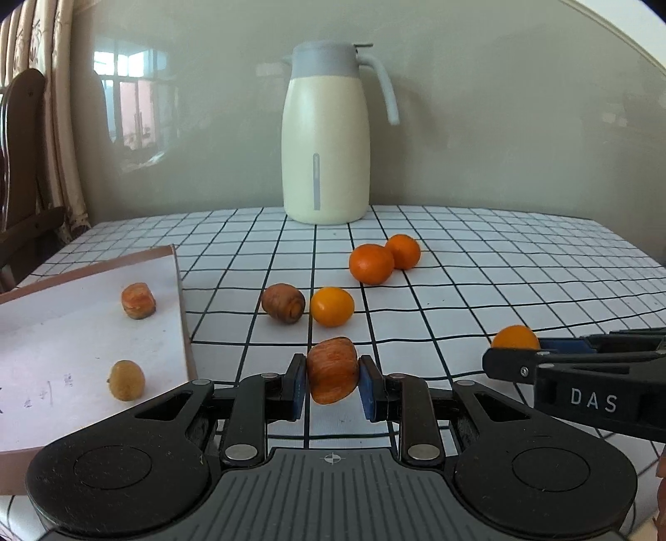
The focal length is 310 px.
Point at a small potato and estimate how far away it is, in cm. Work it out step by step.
Location: (283, 301)
Opposite edges: (263, 292), (303, 312)
Size in the image = √((303 − 263)² + (312 − 292)²) = 45 px
Actual size ≈ 3.5 cm
Depth = focal length × actual size ÷ size in the image = 310 × 3.5 ÷ 45 = 24.1 cm
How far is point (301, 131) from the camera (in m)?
0.378
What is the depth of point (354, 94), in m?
0.363
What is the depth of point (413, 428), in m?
0.070
